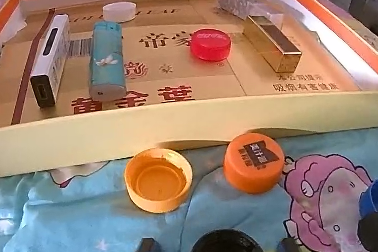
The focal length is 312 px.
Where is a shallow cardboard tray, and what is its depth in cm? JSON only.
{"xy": [173, 131], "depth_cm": 15.0}
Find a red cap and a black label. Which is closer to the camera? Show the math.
Red cap: at (210, 43), depth ≈ 21.2 cm
Black label: at (255, 163), depth ≈ 14.9 cm
Compare the depths: 14.9 < 21.2
Closer to the camera: black label
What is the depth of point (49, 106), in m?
0.17
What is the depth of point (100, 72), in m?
0.18
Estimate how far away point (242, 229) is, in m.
0.14
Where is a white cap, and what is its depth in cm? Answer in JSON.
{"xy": [120, 12], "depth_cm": 23.7}
